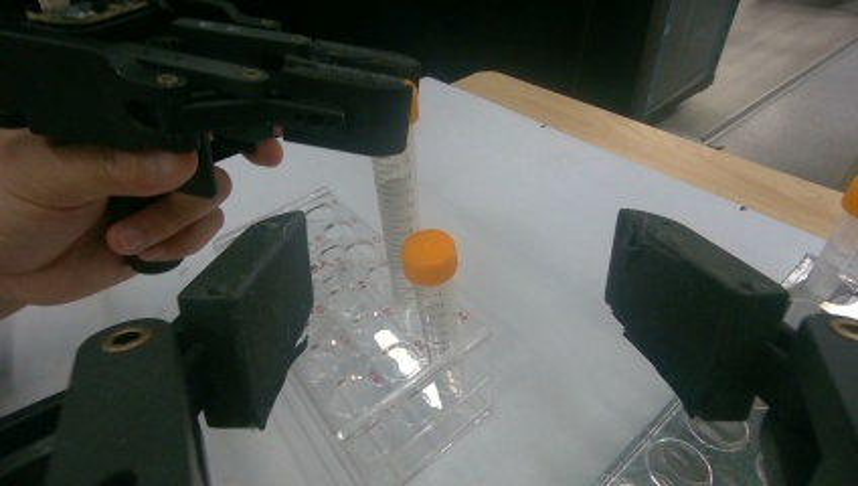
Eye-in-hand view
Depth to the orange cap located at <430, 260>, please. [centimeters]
15.9 centimeters.
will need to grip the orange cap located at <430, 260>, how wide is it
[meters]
0.020 meters.
